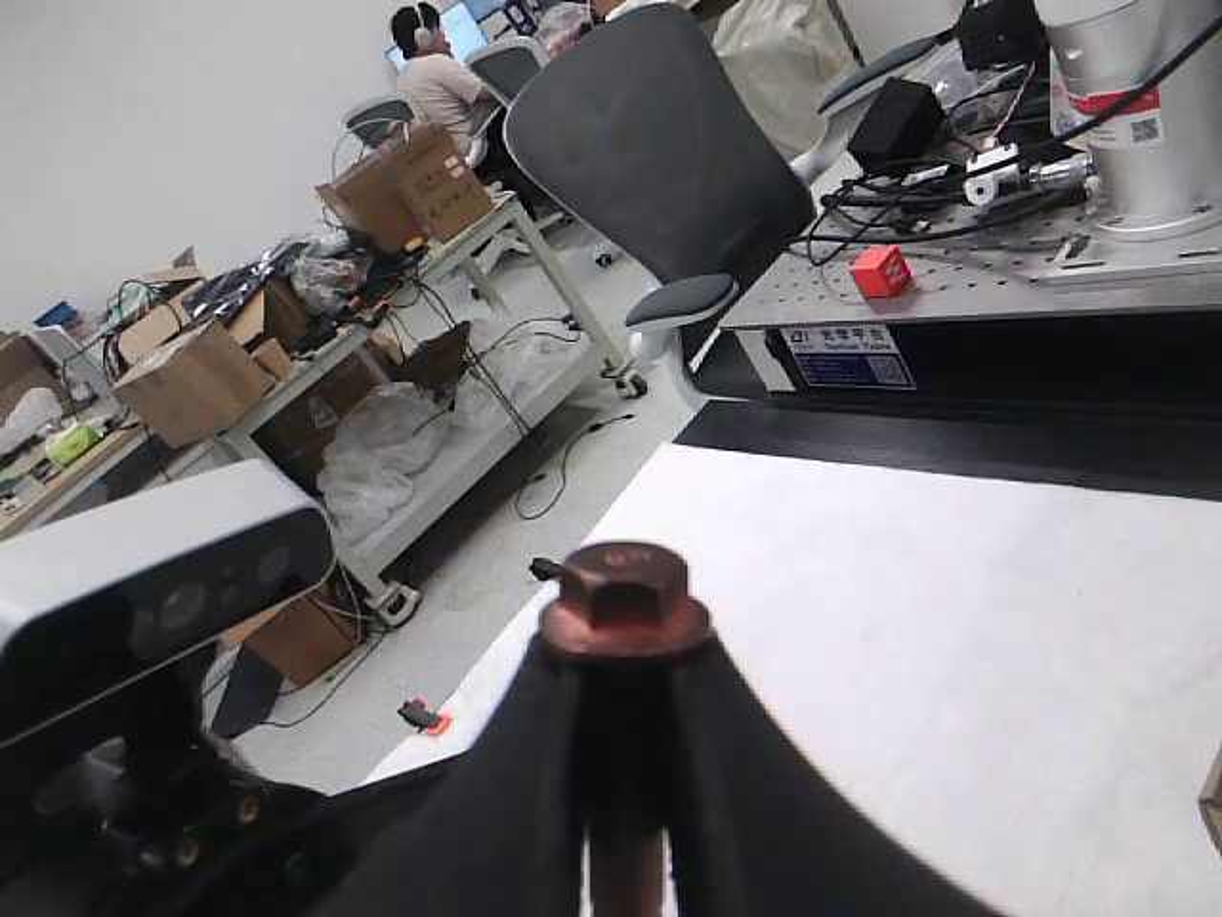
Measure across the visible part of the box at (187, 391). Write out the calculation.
Physical size ≈ 29.1 cm
Edges: (151, 426), (237, 343)
Size in pixels = sqrt((237 - 151)^2 + (426 - 343)^2) = 120 px
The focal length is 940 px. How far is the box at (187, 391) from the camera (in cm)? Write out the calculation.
Distance = focal length * physical size / size in pixels = 940 * 29.1 / 120 = 227.9 cm
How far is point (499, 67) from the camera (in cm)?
414.0
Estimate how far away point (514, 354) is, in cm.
300.7
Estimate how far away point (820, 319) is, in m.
0.825
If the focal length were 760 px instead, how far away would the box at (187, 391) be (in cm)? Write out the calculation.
Distance = focal length * physical size / size in pixels = 760 * 29.1 / 120 = 184.3 cm
